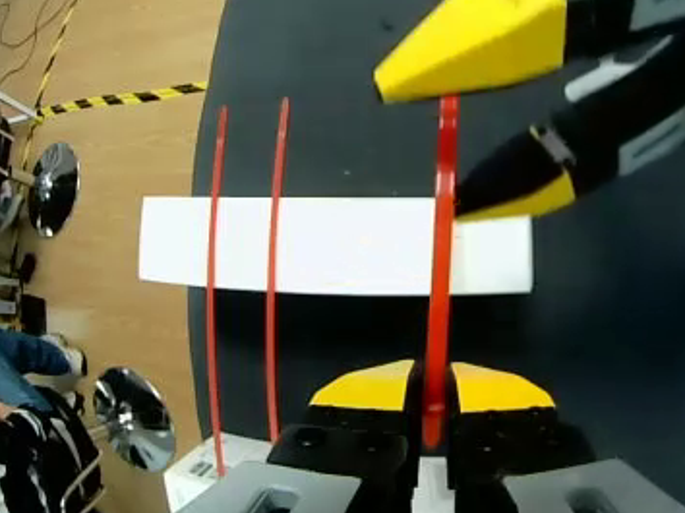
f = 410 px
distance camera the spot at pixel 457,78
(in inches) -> 3.3 in
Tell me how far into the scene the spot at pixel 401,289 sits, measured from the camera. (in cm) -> 25.3 cm
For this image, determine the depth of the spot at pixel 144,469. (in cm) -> 123.3 cm
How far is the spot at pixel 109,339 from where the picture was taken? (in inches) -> 50.4 in
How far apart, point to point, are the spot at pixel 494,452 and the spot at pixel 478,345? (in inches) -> 11.9 in
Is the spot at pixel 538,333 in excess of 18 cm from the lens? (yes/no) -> Yes
